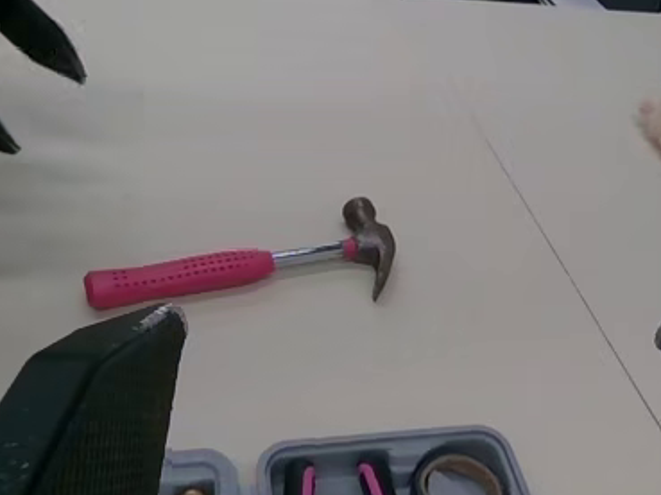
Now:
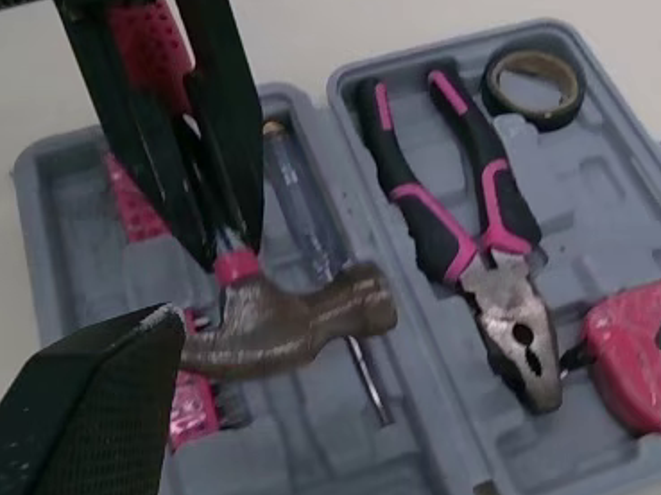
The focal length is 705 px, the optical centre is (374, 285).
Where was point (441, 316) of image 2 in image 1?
out of view
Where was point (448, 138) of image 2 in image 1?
out of view
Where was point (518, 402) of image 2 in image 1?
out of view
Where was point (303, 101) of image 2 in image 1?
[230, 475]
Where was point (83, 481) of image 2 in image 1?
on the gripper
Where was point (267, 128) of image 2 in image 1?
out of view
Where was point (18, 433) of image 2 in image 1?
on the gripper
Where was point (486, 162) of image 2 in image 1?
out of view
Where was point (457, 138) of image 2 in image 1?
out of view
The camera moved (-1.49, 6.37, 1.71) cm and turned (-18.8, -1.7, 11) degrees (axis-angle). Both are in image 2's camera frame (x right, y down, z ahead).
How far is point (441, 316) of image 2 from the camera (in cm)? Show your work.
In image 1: out of view, so can't triangulate
Depth: about 24.7 cm
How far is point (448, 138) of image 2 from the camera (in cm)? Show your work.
In image 1: out of view, so can't triangulate
Depth: about 28.9 cm
